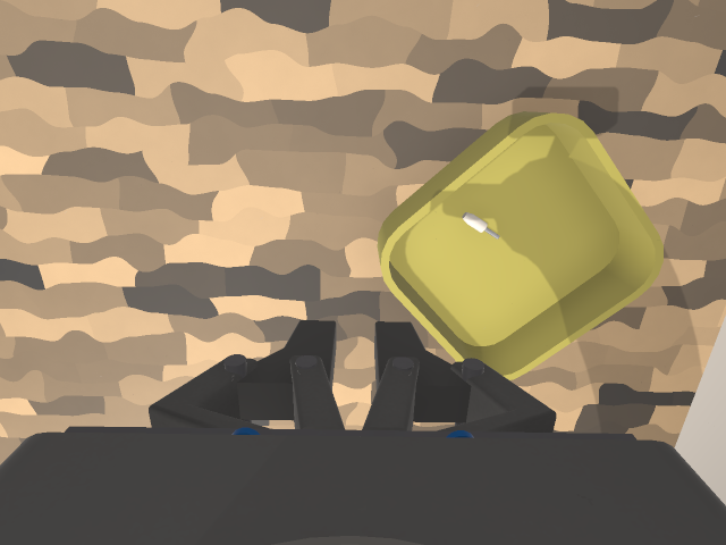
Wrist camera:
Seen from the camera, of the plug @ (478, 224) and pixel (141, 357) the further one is pixel (141, 357).
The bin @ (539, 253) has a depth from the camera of 42.0cm.
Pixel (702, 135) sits 38.5cm from the camera.
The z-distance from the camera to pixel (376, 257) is 42.2cm.
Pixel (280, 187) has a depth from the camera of 39.5cm.
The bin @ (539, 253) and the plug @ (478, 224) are 7.4cm apart.
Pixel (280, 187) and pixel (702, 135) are 38.2cm apart.
